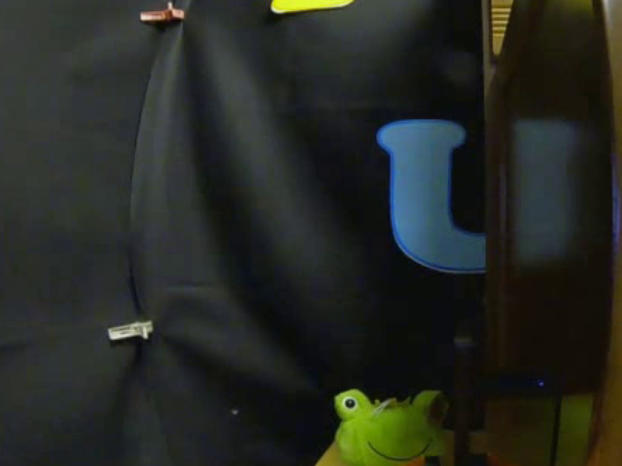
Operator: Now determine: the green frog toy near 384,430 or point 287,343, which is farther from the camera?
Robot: Point 287,343 lies farther out.
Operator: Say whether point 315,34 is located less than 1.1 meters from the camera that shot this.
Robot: yes
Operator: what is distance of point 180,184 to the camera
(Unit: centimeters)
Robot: 92.4 centimeters, roughly.
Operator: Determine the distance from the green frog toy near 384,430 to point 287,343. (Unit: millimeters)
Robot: Around 435 millimeters.
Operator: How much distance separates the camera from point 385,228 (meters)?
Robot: Approximately 0.829 meters.
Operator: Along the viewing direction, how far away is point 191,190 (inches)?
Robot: I'd estimate 36.4 inches.
